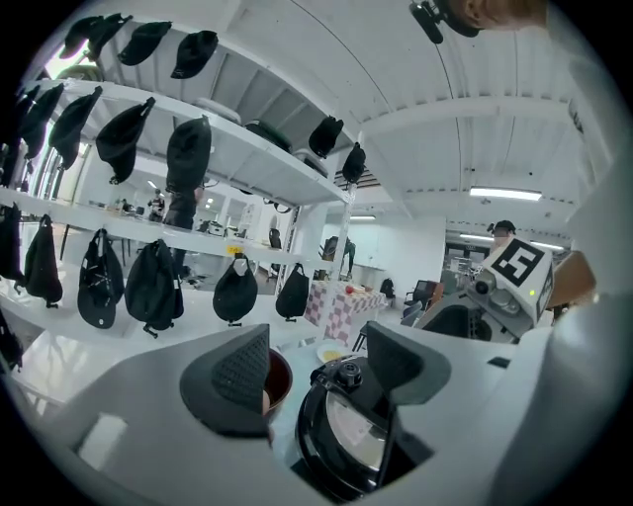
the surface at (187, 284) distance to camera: 148 centimetres.
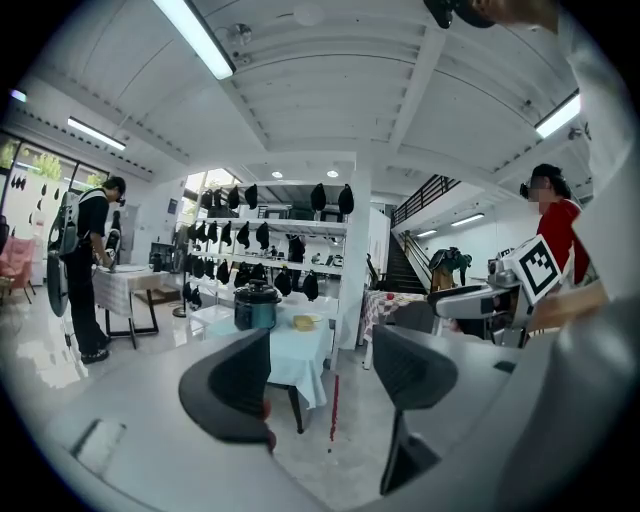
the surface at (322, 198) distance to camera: 138 centimetres.
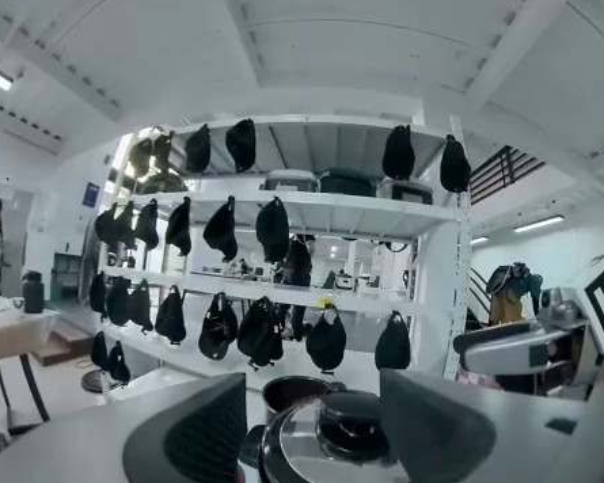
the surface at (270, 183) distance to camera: 113 centimetres.
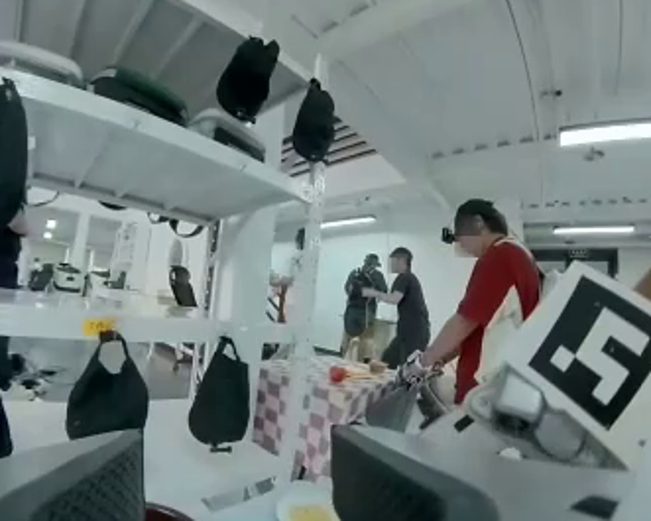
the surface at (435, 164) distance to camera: 345 centimetres.
